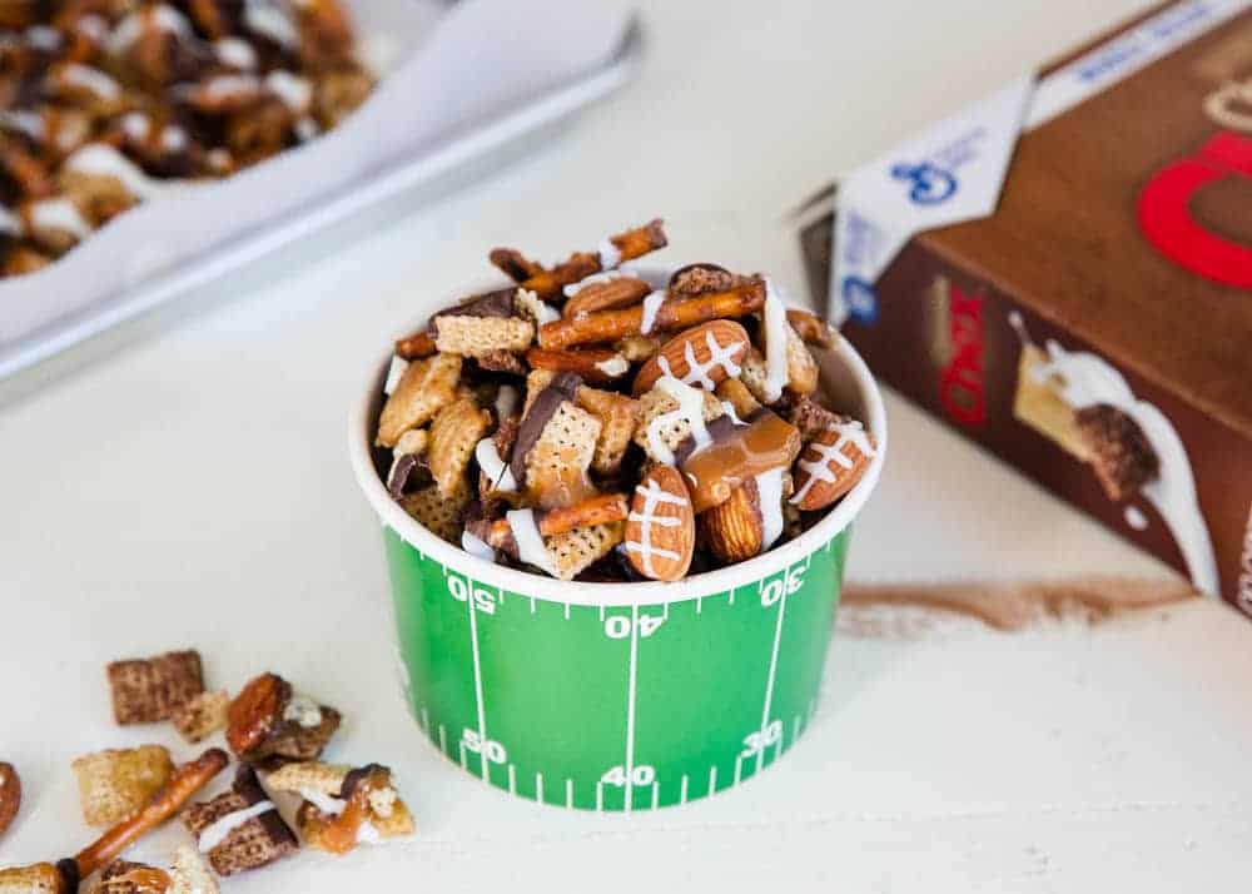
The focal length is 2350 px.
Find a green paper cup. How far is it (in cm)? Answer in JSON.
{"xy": [617, 649], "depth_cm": 42.4}
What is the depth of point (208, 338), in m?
0.574
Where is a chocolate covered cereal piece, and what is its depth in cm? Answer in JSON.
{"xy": [241, 828], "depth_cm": 44.1}
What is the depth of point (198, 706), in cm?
47.0
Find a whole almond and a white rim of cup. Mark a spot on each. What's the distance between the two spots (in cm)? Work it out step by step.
Whole almond: at (661, 526), depth ≈ 40.5 cm
White rim of cup: at (611, 590), depth ≈ 41.1 cm
Offset in the image plane ≈ 1.4 cm
Depth offset = 41.1 - 40.5 = 0.6 cm
Total distance = √(offset in the image plane² + depth offset²) = √(1.4² + 0.6²) = 1.5 cm
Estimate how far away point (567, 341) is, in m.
0.432
